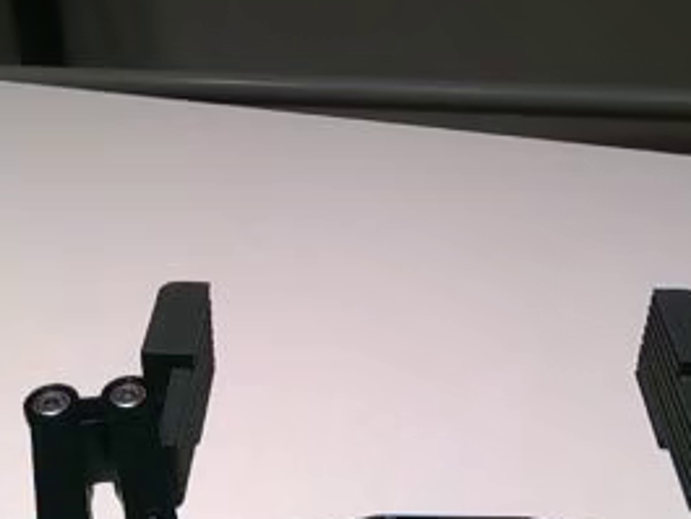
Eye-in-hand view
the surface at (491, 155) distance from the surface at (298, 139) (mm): 86
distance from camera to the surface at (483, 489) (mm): 292
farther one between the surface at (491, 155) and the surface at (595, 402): surface at (491, 155)
